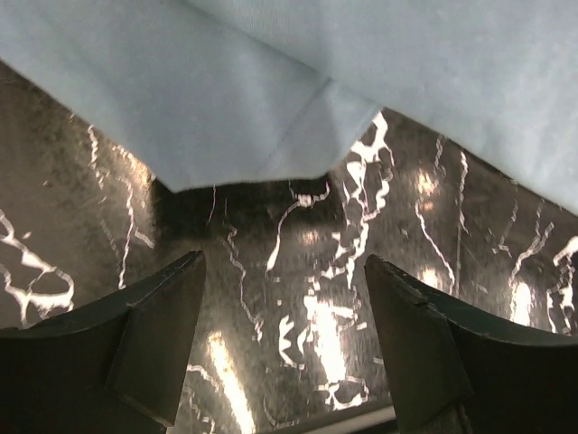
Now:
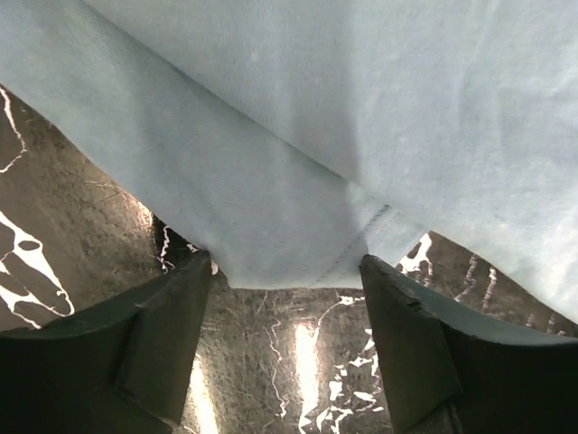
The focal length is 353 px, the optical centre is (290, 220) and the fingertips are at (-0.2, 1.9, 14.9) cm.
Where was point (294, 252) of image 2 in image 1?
[230, 140]
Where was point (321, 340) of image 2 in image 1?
[285, 249]
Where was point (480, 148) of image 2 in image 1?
out of view
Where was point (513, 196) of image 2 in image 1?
[462, 43]
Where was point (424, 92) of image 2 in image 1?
out of view
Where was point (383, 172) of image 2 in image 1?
[311, 29]
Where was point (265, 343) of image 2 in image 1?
[224, 256]
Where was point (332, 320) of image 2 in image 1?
[293, 225]
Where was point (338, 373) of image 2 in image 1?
[311, 288]
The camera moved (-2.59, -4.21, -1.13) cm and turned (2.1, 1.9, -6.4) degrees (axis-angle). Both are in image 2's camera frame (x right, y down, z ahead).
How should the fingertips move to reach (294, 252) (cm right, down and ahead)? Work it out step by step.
Match in image 1: (230, 140)
Lens distortion: small
Without the rotation = (230, 140) rotated by (-2.1, -1.9, 6.4) degrees = (227, 146)
Disparity in y = 146 - 252 = -106 px
Pixels from centre = 146 - 220 = -74 px
Depth = (focal length * move down - pixels from centre * move ahead) / disparity = (353 * (-4.21) - (-74) * (-1.13)) / (-106) = (-1486.13 - 83.62) / (-106) = -1569.75 / (-106) = 14.8 cm
Right of the camera = (x - centre x) * depth / focal length = (294 - 290) * 14.8 / 353 = 0.2 cm
Down from the camera = (y - centre y) * depth / focal length = (252 - 220) * 14.8 / 353 = 1.3 cm
From the fingertips = (right, down, depth) - fingertips = (0.2, 1.3, 14.8) - (-0.2, 1.9, 14.9) = (0.4, -0.6, -0.1) cm
Between the fingers? yes
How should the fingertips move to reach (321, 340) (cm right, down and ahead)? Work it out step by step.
Match in image 1: (285, 249)
Lens distortion: small
Without the rotation = (285, 249) rotated by (-2.1, -1.9, 6.4) degrees = (269, 261)
Disparity in y = 261 - 340 = -79 px
Pixels from centre = 261 - 220 = 41 px
Depth = (focal length * move down - pixels from centre * move ahead) / disparity = (353 * (-4.21) - 41 * (-1.13)) / (-79) = (-1486.13 - (-46.33)) / (-79) = -1439.8 / (-79) = 18.2 cm
Right of the camera = (x - centre x) * depth / focal length = (321 - 290) * 18.2 / 353 = 1.6 cm
Down from the camera = (y - centre y) * depth / focal length = (340 - 220) * 18.2 / 353 = 6.2 cm
From the fingertips = (right, down, depth) - fingertips = (1.6, 6.2, 18.2) - (-0.2, 1.9, 14.9) = (1.8, 4.3, 3.3) cm
Between the fingers? no
